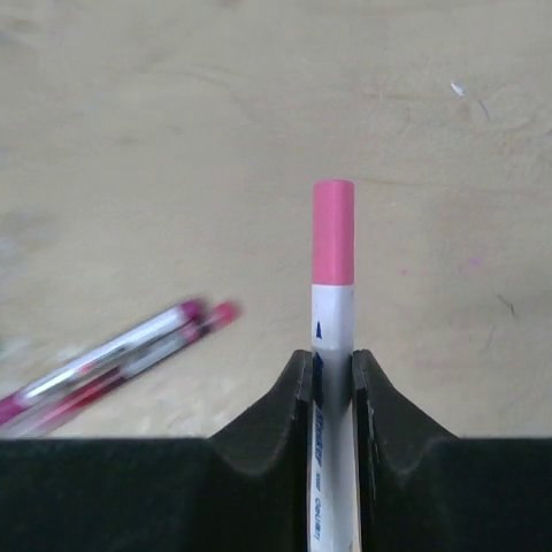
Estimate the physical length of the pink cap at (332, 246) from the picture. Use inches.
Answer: 1.2 inches
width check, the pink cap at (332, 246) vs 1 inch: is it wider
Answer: no
